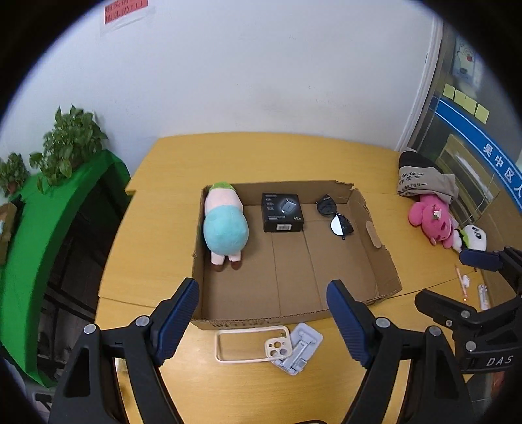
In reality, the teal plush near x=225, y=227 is 9.2 centimetres wide.
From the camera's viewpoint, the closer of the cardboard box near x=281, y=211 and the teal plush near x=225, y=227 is the teal plush.
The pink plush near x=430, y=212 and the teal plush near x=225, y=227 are 66.9 centimetres apart.
